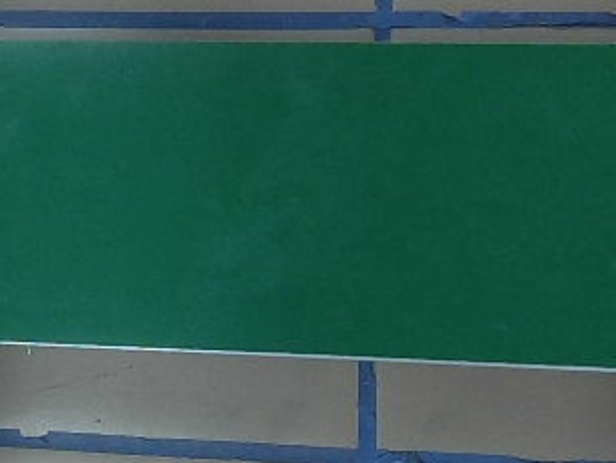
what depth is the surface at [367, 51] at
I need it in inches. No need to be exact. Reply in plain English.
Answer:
In camera coordinates, the surface at [367, 51] has a depth of 18 in.
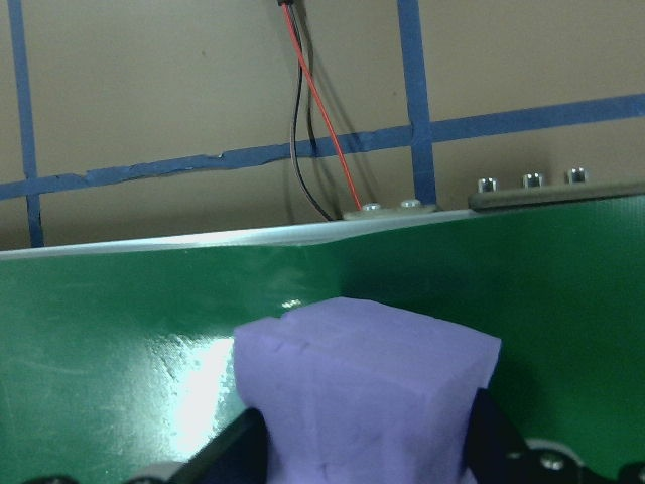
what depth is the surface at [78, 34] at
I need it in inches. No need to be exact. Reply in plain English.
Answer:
In camera coordinates, the surface at [78, 34] has a depth of 11 in.
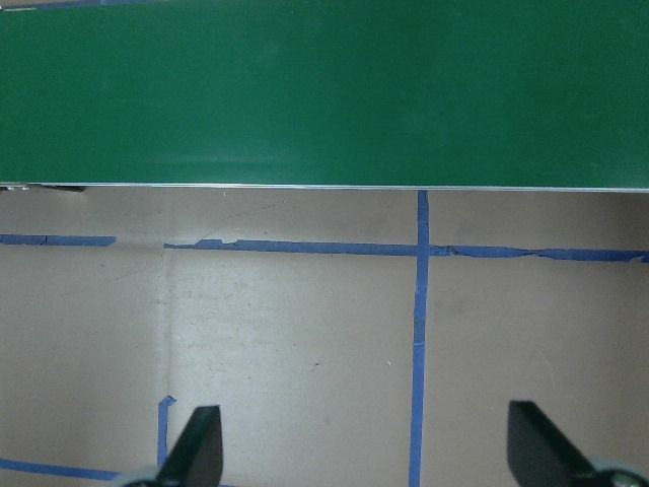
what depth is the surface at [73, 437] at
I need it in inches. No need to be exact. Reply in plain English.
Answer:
In camera coordinates, the surface at [73, 437] has a depth of 19 in.
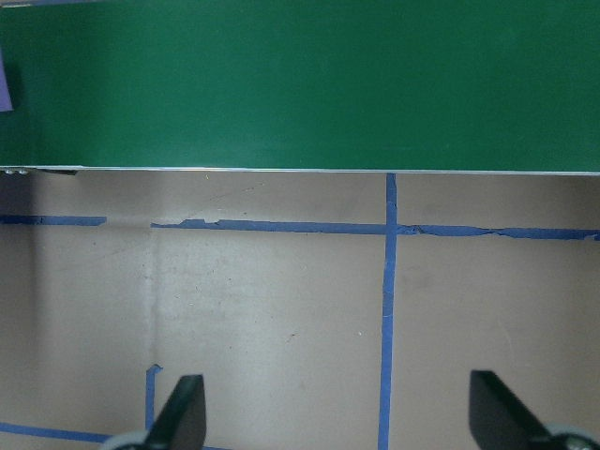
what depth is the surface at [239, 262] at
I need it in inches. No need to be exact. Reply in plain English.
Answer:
In camera coordinates, the surface at [239, 262] has a depth of 18 in.
